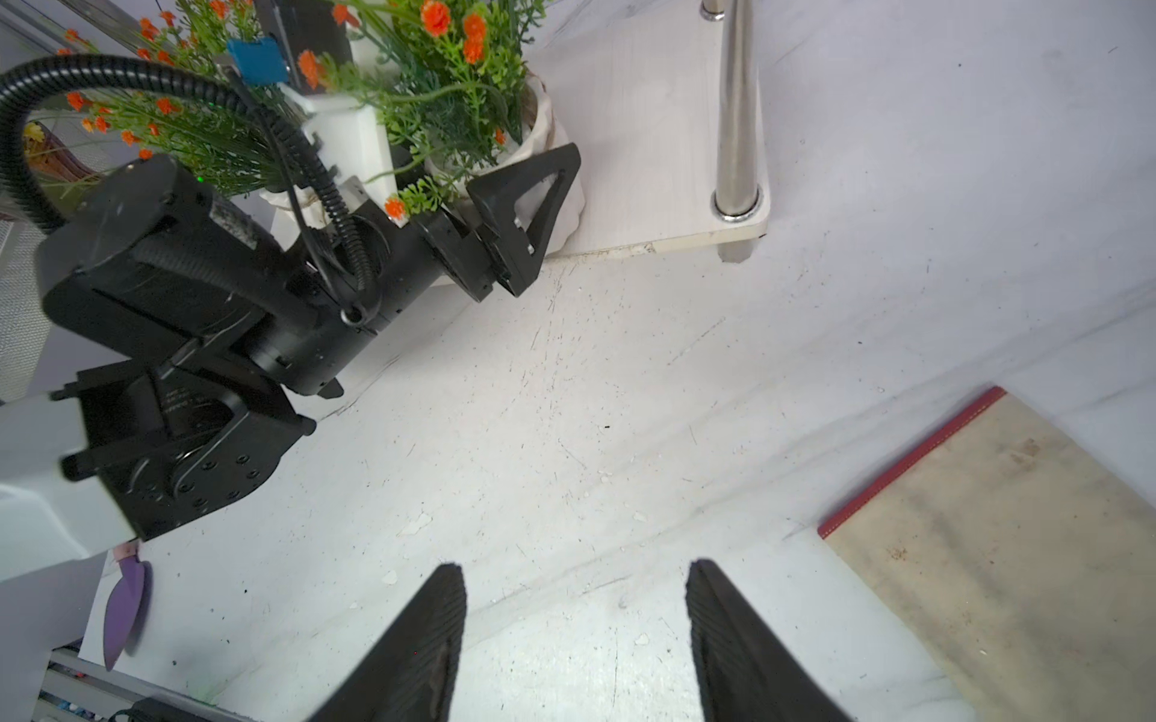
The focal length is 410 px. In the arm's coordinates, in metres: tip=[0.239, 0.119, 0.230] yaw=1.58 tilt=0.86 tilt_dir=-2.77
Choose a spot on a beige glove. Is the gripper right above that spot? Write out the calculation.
Beige glove: at (1000, 549)
Spot straight below the gripper: (689, 529)
Gap right in the image ~ 0.164 m
Gap up in the image ~ -0.005 m
Image right, in the arm's axes = (cos(yaw), sin(yaw)) = (cos(1.58), sin(1.58)) = (-0.009, 1.000)
Image up, in the arm's axes = (-sin(yaw), cos(yaw)) = (-1.000, -0.009)
Move = gap right * image right + gap up * image up = 0.164 * (-0.009, 1.000) + (-0.005) * (-1.000, -0.009) = (0.004, 0.164) m
New position = tip + move = (0.239, 0.119) + (0.004, 0.164) = (0.243, 0.283) m
Length of the move = sqrt(0.004**2 + 0.164**2) = 0.164 m
Lined up (within 0.02 m)? 0.164 >= 0.02, so no
